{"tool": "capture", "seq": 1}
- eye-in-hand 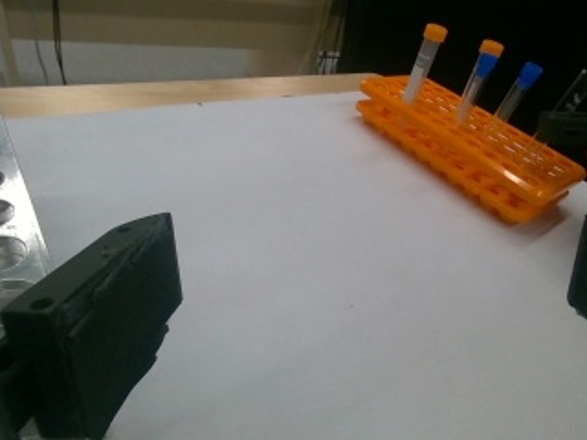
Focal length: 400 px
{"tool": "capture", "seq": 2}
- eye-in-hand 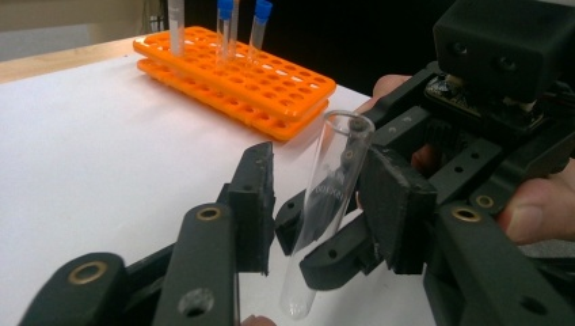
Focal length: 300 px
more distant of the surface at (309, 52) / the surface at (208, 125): surface at (309, 52)
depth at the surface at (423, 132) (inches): 6
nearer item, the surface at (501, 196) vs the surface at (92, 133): surface at (501, 196)
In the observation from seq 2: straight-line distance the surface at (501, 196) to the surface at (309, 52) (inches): 42
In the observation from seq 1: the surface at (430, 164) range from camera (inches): 17
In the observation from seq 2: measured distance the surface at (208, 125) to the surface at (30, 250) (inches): 8
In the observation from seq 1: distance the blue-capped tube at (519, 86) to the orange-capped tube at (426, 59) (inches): 4
